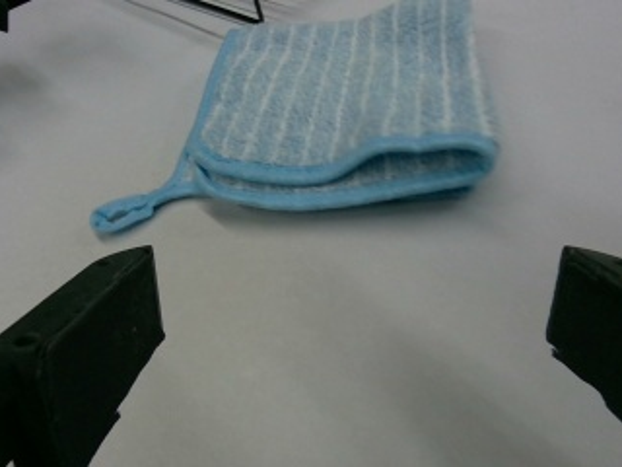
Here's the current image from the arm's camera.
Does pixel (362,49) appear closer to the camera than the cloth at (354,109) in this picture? Nope
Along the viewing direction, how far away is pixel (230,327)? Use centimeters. Somewhere near 17.2 centimeters.
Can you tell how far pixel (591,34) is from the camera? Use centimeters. Maybe 24.8 centimeters.
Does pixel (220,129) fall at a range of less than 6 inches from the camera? Nope
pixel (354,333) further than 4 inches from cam Yep
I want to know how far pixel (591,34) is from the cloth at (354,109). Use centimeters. approx 16.2 centimeters
